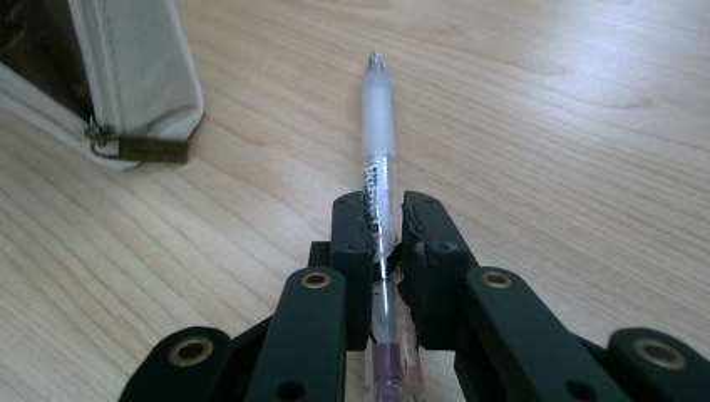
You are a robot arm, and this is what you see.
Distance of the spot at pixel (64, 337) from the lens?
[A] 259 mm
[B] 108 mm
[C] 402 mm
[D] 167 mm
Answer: B
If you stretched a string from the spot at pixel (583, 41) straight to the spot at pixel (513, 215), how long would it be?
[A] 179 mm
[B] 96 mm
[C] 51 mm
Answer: B
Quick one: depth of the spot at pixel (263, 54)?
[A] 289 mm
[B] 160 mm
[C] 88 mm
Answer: B
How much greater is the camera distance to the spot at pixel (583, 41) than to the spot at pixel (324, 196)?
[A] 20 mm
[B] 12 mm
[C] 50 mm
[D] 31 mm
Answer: D
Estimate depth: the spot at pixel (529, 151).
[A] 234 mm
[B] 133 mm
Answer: B
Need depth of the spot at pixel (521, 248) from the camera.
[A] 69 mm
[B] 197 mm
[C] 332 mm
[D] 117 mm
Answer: D
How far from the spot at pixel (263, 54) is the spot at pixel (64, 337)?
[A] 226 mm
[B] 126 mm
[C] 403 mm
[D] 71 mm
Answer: B
